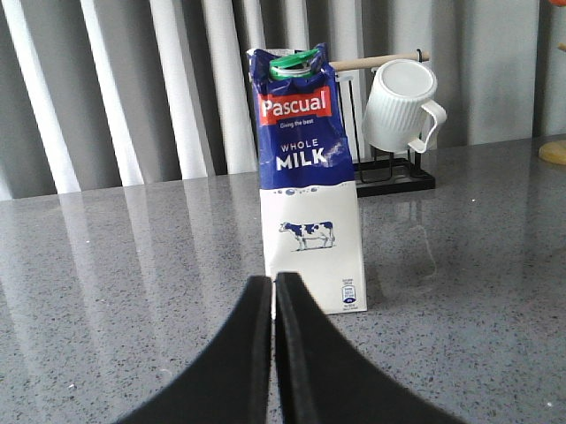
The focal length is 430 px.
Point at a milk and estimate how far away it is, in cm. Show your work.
Location: (308, 177)
Endpoints: (259, 184), (354, 176)
Apparent span = sqrt((354 - 259)**2 + (184 - 176)**2) = 95 px
True span ~ 6.6 cm
Depth = focal length * true span / apparent span = 430 * 6.6 / 95 = 29.9 cm
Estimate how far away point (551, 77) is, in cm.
75.9
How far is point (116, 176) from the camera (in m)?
0.80
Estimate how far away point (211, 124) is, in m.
0.77
